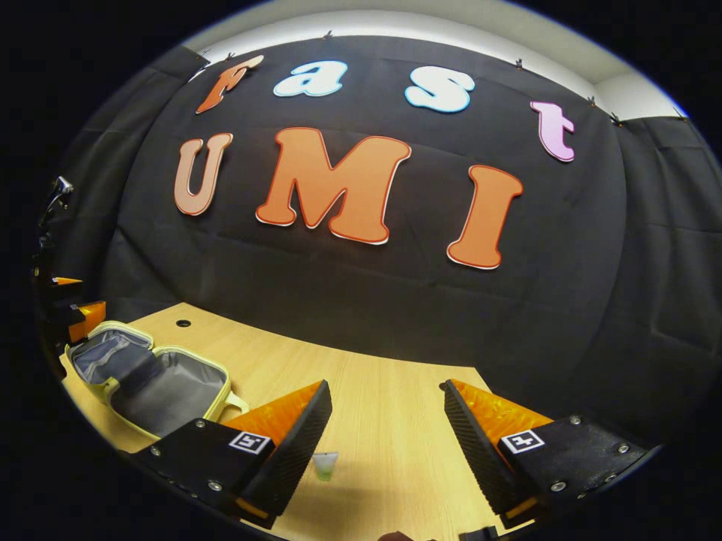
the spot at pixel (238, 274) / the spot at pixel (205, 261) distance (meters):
0.14
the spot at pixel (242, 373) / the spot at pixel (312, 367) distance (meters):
0.18
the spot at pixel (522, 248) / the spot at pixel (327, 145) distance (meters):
0.58
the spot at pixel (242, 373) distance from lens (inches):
19
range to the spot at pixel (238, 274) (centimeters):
65
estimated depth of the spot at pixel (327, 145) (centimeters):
54
